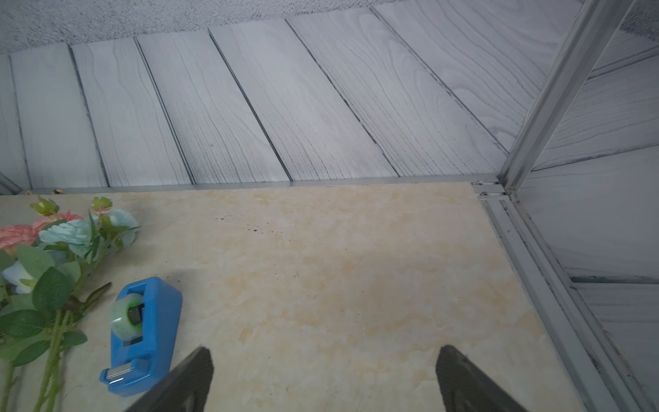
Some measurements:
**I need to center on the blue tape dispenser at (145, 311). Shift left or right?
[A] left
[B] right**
[A] left

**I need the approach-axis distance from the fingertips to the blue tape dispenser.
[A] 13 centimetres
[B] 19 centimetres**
[A] 13 centimetres

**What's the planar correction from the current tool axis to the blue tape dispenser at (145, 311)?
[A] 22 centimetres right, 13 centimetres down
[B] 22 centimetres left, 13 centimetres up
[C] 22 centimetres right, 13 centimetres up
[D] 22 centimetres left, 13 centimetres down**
[D] 22 centimetres left, 13 centimetres down

